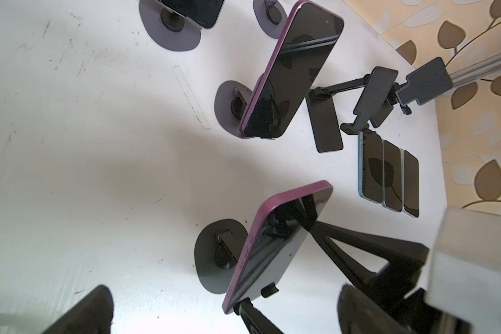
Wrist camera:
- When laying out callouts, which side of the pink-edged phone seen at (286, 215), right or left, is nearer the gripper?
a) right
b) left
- b)
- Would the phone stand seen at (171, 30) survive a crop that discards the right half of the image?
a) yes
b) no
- a)
